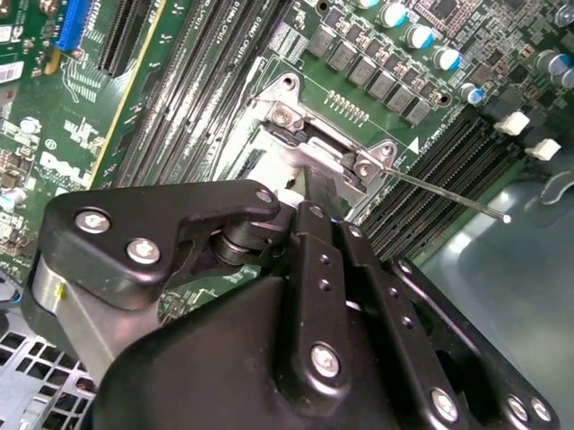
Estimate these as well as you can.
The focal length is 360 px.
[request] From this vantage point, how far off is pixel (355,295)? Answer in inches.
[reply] 4.1
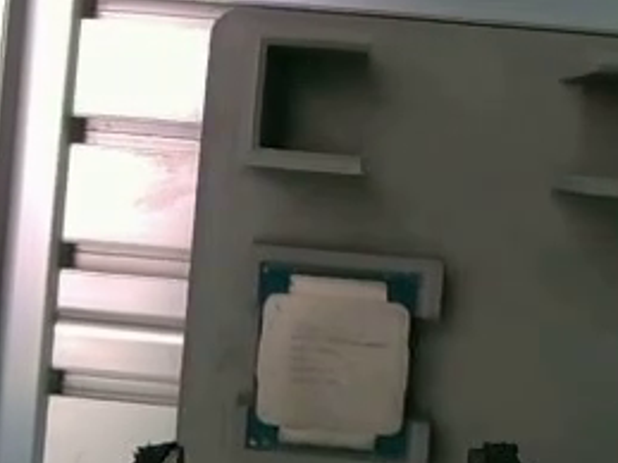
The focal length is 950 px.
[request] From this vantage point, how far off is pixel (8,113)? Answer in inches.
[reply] 11.6
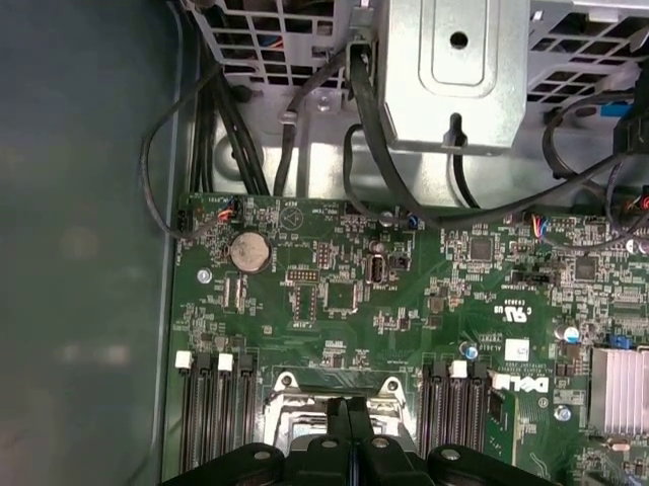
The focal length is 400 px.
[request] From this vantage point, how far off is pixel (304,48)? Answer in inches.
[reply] 7.1
